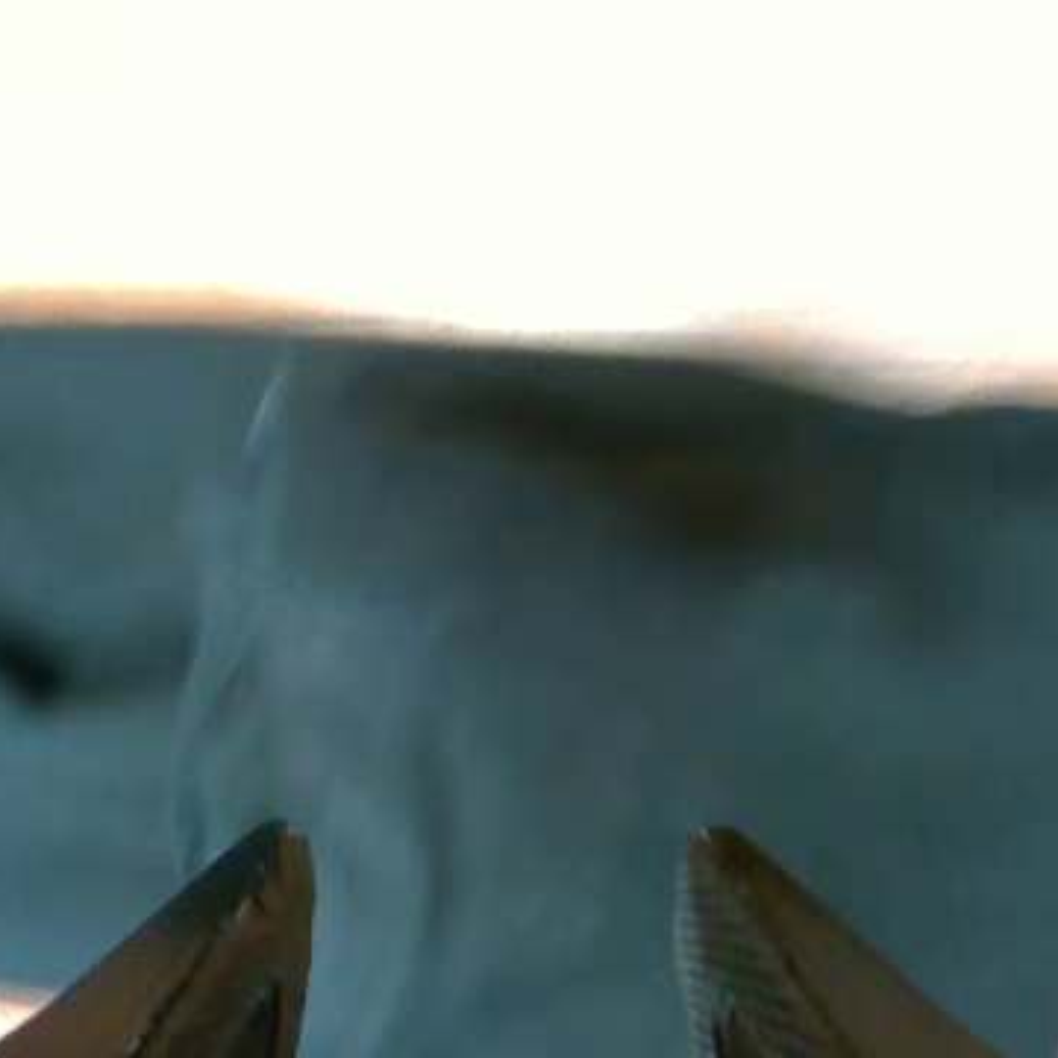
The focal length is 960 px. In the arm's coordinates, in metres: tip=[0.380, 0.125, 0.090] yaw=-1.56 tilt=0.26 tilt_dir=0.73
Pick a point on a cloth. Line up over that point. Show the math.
Cloth: pixel (504, 612)
Going straight down, the gripper lands at: (578, 591)
Offset right in the image ≈ -0.015 m
Offset up in the image ≈ -0.006 m
Image right, in the arm's axes = (cos(yaw), sin(yaw)) = (cos(-1.56), sin(-1.56)) = (0.011, -1.000)
Image up, in the arm's axes = (-sin(yaw), cos(yaw)) = (1.000, 0.011)
Move = offset right × image right + offset up × image up = -0.015 × (0.011, -1.000) + (-0.006) × (1.000, 0.011) = (-0.006, 0.015) m
Goal = tip + move = (0.380, 0.125) + (-0.006, 0.015) = (0.374, 0.140) m
Length of the move = √((-0.006)² + 0.015²) = 0.016 m
Lined up already (within 0.02 m)? 0.016 < 0.02, so yes
